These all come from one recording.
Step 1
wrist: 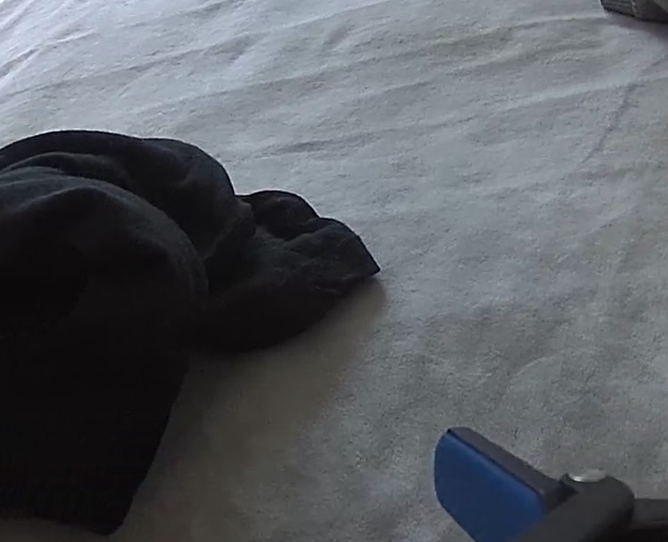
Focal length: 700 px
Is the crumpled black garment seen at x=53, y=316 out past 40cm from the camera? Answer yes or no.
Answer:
No.
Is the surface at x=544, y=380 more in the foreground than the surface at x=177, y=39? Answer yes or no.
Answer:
Yes.
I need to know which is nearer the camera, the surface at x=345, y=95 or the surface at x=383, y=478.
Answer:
The surface at x=383, y=478.
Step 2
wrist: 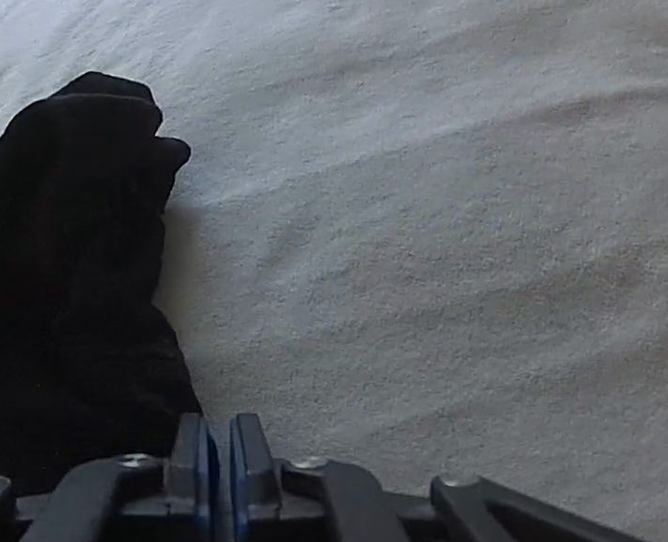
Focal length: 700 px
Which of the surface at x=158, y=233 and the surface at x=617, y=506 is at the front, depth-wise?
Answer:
The surface at x=617, y=506.
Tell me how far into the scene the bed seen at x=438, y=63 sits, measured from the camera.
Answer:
Roughly 23.6cm.
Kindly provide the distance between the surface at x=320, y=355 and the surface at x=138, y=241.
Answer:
Roughly 6.9cm.
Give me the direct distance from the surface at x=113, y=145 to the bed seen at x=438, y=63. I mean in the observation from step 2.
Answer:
Roughly 11.5cm.
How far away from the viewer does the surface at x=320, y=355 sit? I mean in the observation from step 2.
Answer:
Roughly 17.6cm.
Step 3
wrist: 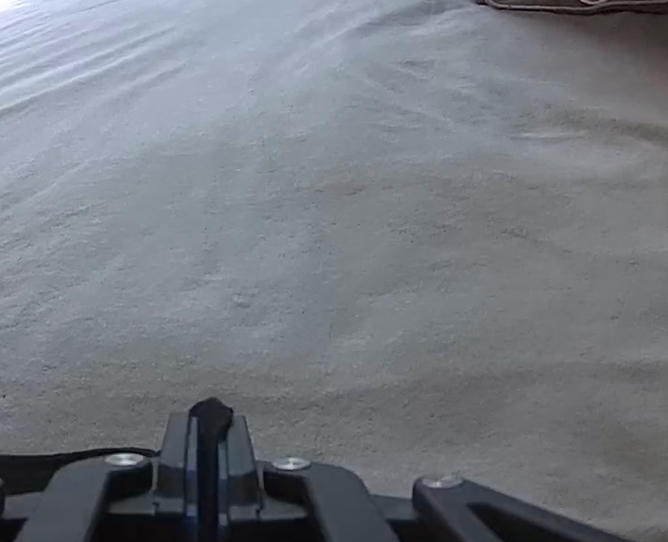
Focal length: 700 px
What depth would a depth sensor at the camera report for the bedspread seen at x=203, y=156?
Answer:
Roughly 35.5cm.
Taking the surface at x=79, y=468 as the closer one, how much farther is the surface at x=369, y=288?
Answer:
Roughly 15.7cm.
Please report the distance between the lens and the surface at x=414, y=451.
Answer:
Roughly 18.4cm.
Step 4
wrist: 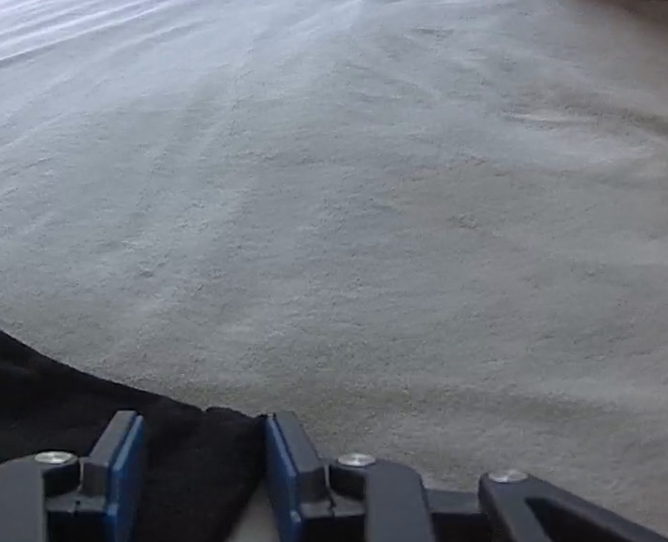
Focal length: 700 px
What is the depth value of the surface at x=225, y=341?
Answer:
Roughly 19.6cm.
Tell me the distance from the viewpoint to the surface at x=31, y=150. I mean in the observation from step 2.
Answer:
Roughly 18.7cm.
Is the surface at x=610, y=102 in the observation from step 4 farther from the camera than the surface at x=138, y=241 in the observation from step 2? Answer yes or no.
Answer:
Yes.
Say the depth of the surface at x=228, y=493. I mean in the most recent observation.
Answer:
Roughly 13.4cm.
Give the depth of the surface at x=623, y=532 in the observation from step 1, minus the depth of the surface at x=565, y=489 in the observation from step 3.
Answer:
-8.4cm.
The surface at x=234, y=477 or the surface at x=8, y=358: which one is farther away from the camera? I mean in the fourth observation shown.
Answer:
The surface at x=8, y=358.
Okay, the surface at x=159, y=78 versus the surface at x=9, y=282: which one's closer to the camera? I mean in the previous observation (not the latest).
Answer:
The surface at x=9, y=282.
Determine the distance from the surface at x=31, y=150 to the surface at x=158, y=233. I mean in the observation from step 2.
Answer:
Roughly 4.7cm.
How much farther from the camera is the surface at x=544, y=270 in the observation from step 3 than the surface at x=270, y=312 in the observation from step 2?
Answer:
5.7cm.
